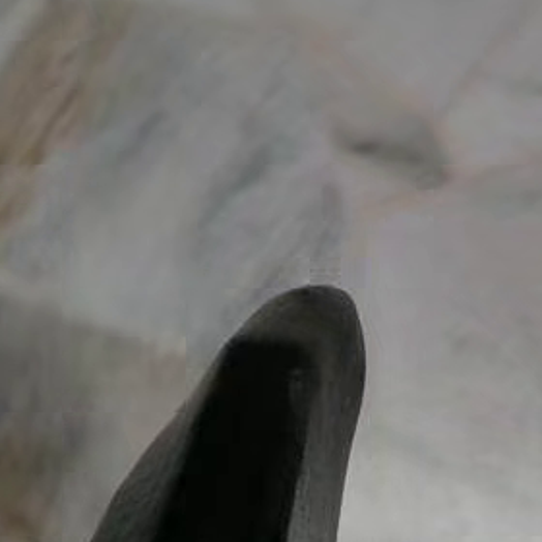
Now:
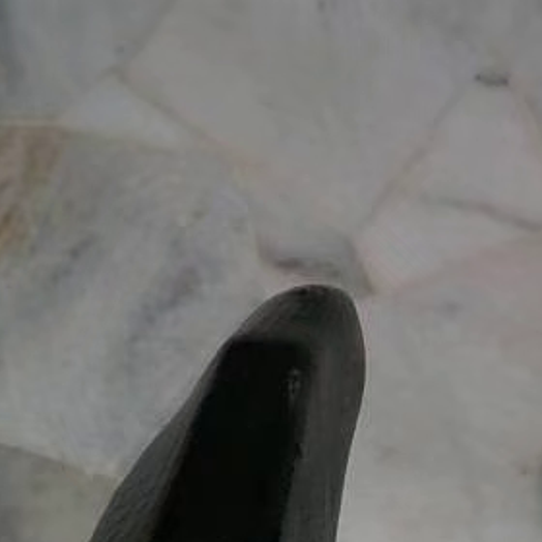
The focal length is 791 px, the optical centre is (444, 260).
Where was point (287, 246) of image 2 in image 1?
[363, 129]
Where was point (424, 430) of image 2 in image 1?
[501, 323]
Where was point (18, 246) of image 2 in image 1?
[85, 121]
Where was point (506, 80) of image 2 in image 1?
out of view
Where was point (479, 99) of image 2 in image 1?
out of view
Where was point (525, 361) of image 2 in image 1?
out of view
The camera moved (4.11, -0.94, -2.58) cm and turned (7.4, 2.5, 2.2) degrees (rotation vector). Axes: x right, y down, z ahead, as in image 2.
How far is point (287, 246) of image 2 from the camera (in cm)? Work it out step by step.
Same point in image 1: (363, 129)
Lens distortion: small
Corrected for the turn = (363, 129) rotated by (-7.4, -2.5, -2.2) degrees = (326, 236)
Shift in x = 326 - 287 = 39 px
Pixels from centre = 326 - 444 = -118 px
Depth = (focal length · move right - pixels from centre · move ahead) / shift = (791 · 4.11 - (-118) · (-2.58)) / 39 = (3251.01 - 304.44) / 39 = 2946.57 / 39 = 75.6 cm
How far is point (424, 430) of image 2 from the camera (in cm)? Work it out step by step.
Same point in image 1: (501, 323)
Lens distortion: small
Corrected for the turn = (501, 323) rotated by (-7.4, -2.5, -2.2) degrees = (471, 426)
Shift in x = 471 - 424 = 47 px
Pixels from centre = 471 - 444 = 27 px
Depth = (focal length · move right - pixels from centre · move ahead) / shift = (791 · 4.11 - 27 · (-2.58)) / 47 = (3251.01 - (-69.66)) / 47 = 3320.67 / 47 = 70.7 cm
